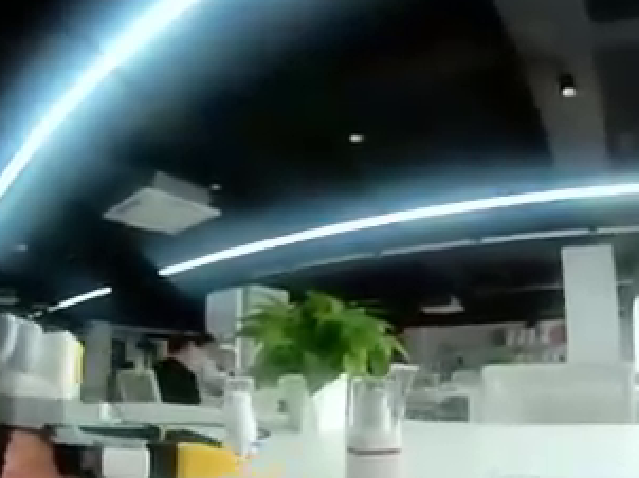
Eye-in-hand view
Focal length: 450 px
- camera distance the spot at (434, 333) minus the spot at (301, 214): 0.82 m.
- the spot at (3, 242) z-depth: 4.40 m.
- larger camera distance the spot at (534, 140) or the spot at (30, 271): The spot at (30, 271).
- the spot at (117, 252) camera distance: 4.89 m.
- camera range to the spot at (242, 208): 4.36 m.
